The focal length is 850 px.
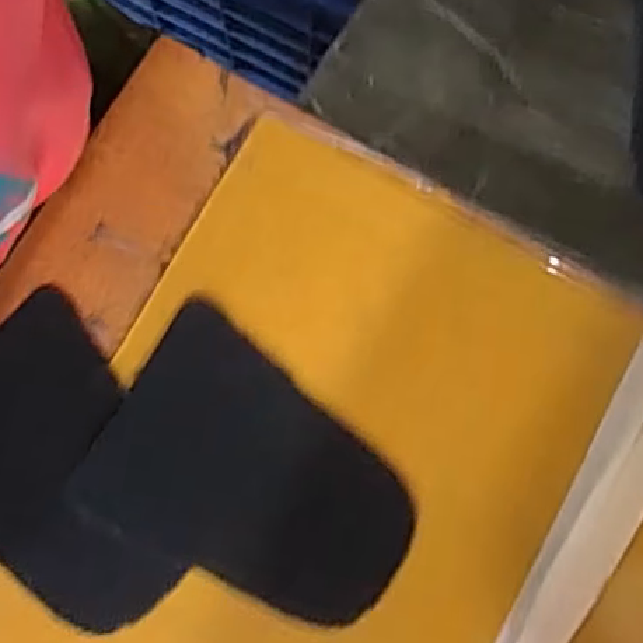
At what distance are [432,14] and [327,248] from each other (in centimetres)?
15.3

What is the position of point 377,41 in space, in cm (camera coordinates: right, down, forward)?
(3.1, -15.0, 44.6)

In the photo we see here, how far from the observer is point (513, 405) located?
39.8cm

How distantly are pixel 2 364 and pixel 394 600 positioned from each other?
20.0cm

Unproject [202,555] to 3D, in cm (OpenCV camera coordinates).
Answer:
(-5.2, 9.8, 38.4)

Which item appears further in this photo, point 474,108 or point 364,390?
point 474,108

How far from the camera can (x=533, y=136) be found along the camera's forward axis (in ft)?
1.474

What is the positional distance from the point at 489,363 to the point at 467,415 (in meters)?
0.025

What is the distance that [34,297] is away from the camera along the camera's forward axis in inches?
15.57

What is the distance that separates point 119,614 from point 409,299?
0.184 meters

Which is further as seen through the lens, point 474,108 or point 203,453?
point 474,108

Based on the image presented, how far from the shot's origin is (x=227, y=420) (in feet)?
1.305

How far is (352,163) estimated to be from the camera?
0.402m

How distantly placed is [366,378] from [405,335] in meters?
0.026

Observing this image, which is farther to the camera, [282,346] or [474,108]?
[474,108]

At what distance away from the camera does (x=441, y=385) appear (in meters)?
0.397

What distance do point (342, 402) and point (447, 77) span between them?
181mm

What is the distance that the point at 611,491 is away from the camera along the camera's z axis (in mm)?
394

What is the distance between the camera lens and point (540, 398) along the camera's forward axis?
1.308 feet

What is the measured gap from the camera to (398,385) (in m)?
0.396

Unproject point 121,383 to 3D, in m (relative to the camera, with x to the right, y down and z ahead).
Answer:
(-0.091, 0.027, 0.391)
